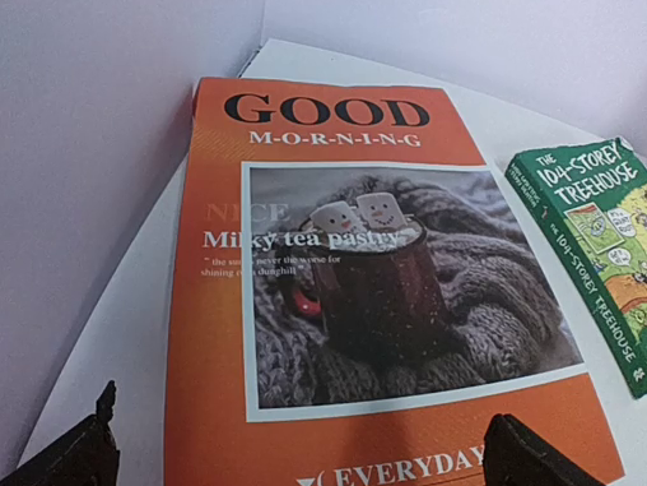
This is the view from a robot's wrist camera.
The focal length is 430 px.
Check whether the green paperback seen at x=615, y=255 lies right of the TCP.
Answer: yes
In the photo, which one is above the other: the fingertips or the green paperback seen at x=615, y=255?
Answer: the green paperback seen at x=615, y=255
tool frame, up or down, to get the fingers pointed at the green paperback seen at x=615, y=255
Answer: down
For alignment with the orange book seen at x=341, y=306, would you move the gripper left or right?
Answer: right
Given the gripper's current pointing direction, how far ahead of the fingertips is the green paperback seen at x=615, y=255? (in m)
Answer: 0.146 metres
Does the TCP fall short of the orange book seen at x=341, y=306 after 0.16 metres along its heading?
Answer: no
